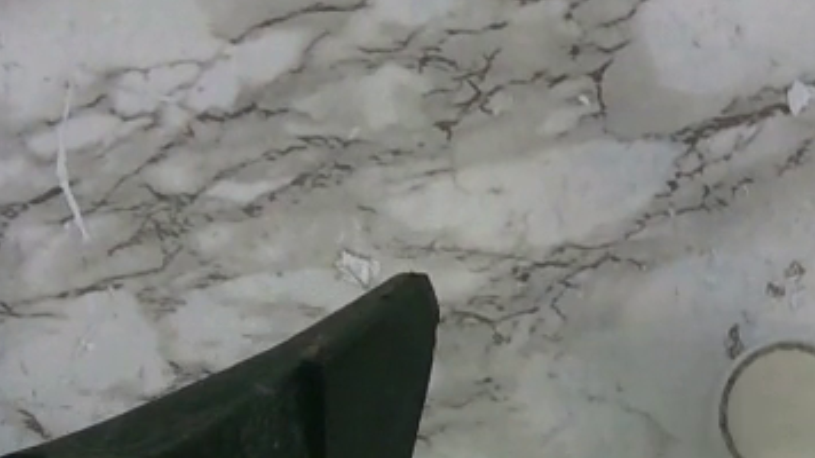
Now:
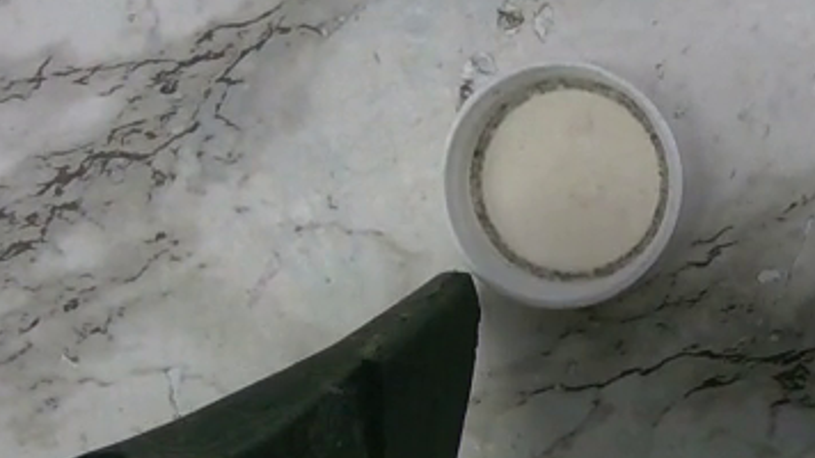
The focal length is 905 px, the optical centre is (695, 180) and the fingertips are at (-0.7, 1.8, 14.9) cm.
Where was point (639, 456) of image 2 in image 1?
out of view
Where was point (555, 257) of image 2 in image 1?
out of view
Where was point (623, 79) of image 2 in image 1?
out of view
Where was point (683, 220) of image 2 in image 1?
out of view
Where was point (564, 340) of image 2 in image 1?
out of view
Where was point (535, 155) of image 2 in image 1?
[769, 390]
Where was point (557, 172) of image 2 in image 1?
[781, 406]
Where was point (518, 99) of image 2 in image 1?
[766, 350]
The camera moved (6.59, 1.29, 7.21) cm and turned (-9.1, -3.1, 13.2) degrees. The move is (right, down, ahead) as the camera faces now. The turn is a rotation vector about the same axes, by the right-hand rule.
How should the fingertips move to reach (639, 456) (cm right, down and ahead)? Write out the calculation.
Same point in image 1: out of view, so can't triangulate
Depth ≈ 15.7 cm
Right of the camera = (x - centre x) * depth / focal length = (639 - 695) * 15.7 / 905 = -1.0 cm
Down from the camera = (y - centre y) * depth / focal length = (456 - 180) * 15.7 / 905 = 4.8 cm
Offset = (right, down, depth) - fingertips = (-1.0, 4.8, 15.7) - (-0.7, 1.8, 14.9) = (-0.3, 3.0, 0.8) cm
Between the fingers? no
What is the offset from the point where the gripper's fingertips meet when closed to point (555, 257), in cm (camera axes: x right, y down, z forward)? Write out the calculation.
Same point in image 1: out of view, so can't triangulate
Depth ≈ 15.6 cm
Right of the camera = (x - centre x) * depth / focal length = (555 - 695) * 15.6 / 905 = -2.4 cm
Down from the camera = (y - centre y) * depth / focal length = (257 - 180) * 15.6 / 905 = 1.3 cm
Offset = (right, down, depth) - fingertips = (-2.4, 1.3, 15.6) - (-0.7, 1.8, 14.9) = (-1.7, -0.5, 0.7) cm
Between the fingers? maybe
